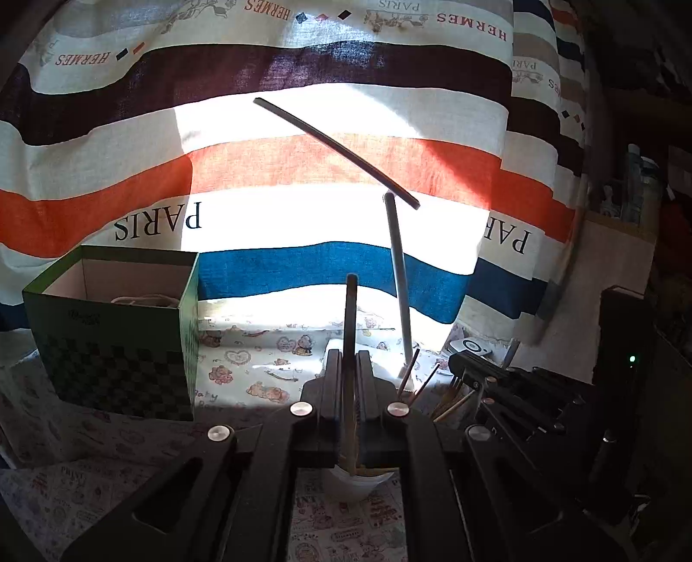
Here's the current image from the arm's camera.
quick check: the white cup at pixel (359, 486) or pixel (313, 442) closer to cam?

pixel (313, 442)

I want to know how far pixel (167, 145) is from the camera. Measure in m. Roughly is fine.

0.19 m

I'm trying to tell which is farther from the camera, pixel (136, 316) or pixel (174, 247).

pixel (174, 247)

When you look at this photo, can you tell me which of the two, pixel (430, 333) or pixel (450, 127), is positioned farther away from the camera that took it?

pixel (430, 333)

Estimate how far the white cup at pixel (359, 486) lies from pixel (174, 247) in the physical scene. Measure in m. Roughly is fine.

0.37 m

